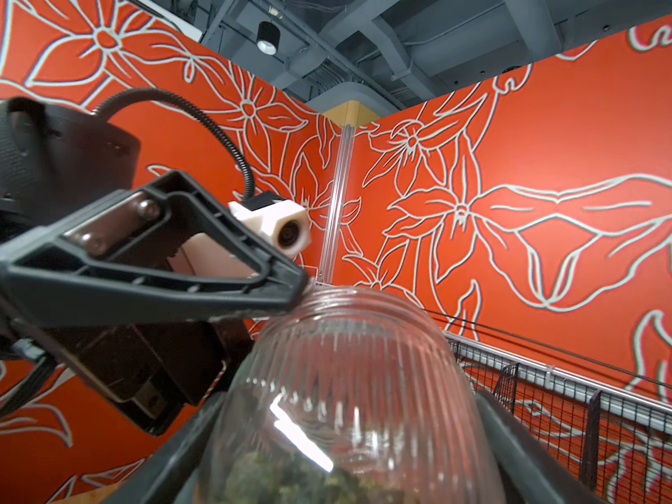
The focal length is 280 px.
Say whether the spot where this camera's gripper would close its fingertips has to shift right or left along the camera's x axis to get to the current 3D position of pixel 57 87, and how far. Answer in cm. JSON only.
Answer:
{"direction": "left", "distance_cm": 52.9}

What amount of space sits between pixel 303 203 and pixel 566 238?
68.2 centimetres

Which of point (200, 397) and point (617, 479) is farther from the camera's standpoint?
point (617, 479)

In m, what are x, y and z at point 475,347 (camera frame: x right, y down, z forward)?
(0.272, 0.173, 0.538)

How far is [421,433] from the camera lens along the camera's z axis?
7.1 centimetres

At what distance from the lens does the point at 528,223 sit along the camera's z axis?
1.670 feet

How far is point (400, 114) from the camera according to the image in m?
0.805

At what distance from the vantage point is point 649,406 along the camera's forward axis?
0.353 m

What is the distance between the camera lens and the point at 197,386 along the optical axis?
0.175 metres

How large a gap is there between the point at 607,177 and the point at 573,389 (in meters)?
0.316

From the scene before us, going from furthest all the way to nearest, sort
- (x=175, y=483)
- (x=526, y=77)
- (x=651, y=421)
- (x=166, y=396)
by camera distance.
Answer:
(x=526, y=77)
(x=651, y=421)
(x=166, y=396)
(x=175, y=483)

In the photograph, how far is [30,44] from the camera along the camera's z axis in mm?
528

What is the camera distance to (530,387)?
48.1cm

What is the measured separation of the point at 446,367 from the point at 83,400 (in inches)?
32.14

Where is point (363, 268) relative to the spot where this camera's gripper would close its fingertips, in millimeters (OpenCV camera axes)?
(80, -3, 753)

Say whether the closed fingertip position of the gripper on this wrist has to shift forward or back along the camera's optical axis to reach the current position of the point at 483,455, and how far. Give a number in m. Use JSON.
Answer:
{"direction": "back", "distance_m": 0.023}

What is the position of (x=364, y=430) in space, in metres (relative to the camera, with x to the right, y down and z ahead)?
(0.007, 0.041, 0.070)

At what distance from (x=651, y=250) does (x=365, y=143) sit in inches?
28.23

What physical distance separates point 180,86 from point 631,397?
3.252ft

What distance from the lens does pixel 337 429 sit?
7.1 centimetres

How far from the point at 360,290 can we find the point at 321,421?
45 millimetres

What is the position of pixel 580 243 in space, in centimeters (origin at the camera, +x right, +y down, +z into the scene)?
(40.8, -1.3, 44.6)

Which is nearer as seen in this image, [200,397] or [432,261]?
[200,397]

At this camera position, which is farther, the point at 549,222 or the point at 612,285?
the point at 549,222

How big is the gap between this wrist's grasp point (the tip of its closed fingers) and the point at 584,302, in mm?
523

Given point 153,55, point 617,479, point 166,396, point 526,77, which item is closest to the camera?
point 166,396

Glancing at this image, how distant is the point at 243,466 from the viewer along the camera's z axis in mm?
70
